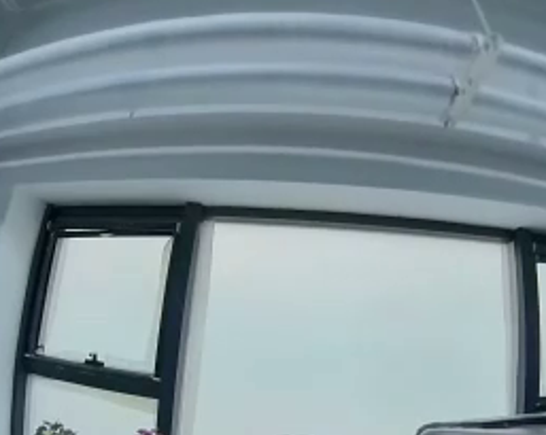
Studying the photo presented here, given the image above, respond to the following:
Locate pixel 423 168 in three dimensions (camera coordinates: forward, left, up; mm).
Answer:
(1262, -613, 217)

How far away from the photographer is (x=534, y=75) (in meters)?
0.837

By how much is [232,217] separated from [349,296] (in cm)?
67.5

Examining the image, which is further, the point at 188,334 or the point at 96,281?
the point at 96,281

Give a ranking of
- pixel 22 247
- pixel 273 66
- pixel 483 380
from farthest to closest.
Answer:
pixel 22 247 → pixel 483 380 → pixel 273 66

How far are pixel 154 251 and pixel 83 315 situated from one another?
20.11 inches

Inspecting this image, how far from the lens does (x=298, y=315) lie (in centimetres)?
138.7

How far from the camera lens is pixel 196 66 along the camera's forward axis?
1100 millimetres

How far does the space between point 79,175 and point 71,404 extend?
1.146m

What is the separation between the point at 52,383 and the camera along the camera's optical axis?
1344 mm

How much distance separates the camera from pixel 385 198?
1312 millimetres

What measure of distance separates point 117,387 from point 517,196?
199.4 cm

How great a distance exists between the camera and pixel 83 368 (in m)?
1.336

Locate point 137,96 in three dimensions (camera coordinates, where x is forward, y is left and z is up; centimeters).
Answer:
(116.6, 50.4, 46.8)

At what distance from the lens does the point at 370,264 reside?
1.446m

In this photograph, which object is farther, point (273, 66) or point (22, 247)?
point (22, 247)

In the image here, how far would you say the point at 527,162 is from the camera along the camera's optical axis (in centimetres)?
123.7

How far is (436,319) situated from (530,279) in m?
0.531

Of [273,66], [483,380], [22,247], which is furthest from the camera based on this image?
[22,247]

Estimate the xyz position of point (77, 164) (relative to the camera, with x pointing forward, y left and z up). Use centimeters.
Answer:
(145.5, 94.0, 28.7)

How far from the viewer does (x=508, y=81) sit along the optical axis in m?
0.908

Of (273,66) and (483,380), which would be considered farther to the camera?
(483,380)

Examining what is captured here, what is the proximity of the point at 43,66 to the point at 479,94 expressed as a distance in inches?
59.47
